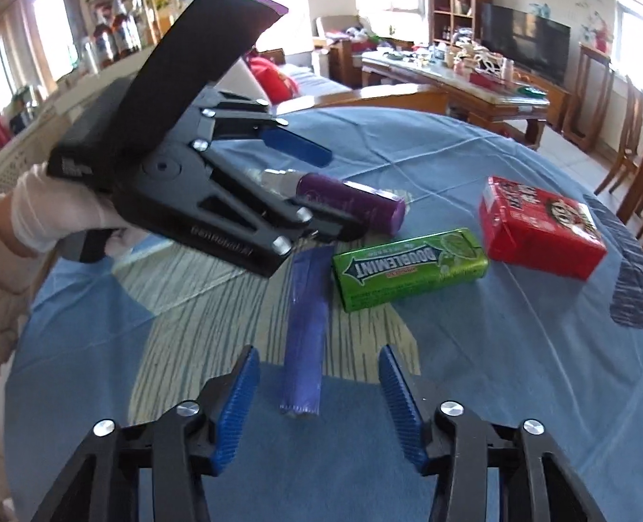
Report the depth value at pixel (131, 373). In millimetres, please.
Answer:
126 mm.
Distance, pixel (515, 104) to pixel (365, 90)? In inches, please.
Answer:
Best guess: 44.6 in.
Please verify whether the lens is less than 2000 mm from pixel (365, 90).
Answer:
yes
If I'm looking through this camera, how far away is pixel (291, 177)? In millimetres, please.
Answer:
It's about 189 mm away.
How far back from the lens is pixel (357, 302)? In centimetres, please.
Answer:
13.6 cm, roughly.
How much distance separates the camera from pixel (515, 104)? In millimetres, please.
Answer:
It's 1259 mm away.
